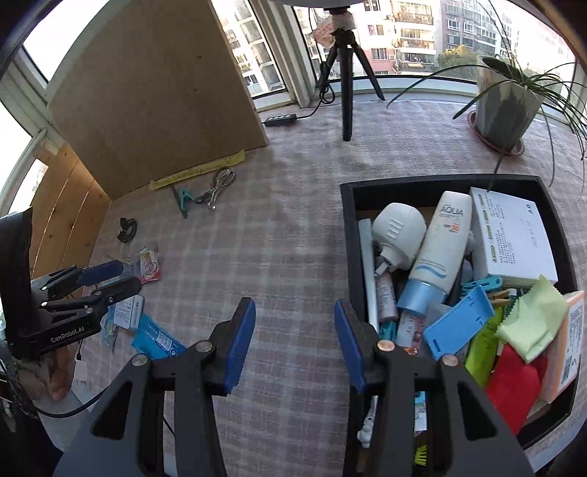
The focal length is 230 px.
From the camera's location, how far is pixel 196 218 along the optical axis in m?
0.369

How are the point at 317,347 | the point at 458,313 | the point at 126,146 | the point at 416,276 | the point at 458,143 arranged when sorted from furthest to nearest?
the point at 126,146 → the point at 458,143 → the point at 317,347 → the point at 416,276 → the point at 458,313

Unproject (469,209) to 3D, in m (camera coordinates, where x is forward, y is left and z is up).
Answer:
(0.185, -0.185, 0.036)

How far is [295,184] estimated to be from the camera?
1.098ft

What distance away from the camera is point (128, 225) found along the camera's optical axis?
1.403 feet

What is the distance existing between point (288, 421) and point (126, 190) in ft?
2.189

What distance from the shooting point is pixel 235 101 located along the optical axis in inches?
12.64

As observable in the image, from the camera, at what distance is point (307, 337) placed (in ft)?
0.789

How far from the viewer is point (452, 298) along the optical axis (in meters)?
0.181

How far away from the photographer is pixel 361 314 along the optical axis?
19.0cm

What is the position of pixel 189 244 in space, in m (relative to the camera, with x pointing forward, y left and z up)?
(0.348, 0.176, -0.003)

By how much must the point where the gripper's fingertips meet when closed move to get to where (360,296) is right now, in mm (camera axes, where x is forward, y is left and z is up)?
(69, -59, -12)

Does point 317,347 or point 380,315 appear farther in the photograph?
point 317,347

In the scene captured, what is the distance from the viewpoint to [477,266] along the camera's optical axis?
0.185 m

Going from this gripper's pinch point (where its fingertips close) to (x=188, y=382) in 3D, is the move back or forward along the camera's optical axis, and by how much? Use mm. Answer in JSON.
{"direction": "back", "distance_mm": 73}

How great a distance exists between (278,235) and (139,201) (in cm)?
41.5

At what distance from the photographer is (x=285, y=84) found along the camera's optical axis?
0.416 m

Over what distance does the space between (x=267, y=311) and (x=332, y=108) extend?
1.293ft

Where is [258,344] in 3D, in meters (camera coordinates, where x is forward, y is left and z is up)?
(0.252, 0.044, -0.123)

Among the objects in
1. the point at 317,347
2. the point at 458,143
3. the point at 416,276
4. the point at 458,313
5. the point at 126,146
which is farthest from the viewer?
the point at 126,146

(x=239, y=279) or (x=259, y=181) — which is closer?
(x=239, y=279)

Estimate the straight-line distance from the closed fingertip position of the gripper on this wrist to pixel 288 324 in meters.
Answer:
0.137

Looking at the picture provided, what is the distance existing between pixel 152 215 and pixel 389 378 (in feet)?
1.665

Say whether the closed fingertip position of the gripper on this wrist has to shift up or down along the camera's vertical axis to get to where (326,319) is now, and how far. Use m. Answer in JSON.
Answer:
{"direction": "down", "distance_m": 0.049}

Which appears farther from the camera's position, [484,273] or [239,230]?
[239,230]

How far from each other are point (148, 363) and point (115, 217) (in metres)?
0.630

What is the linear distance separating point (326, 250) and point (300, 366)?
14.3 centimetres
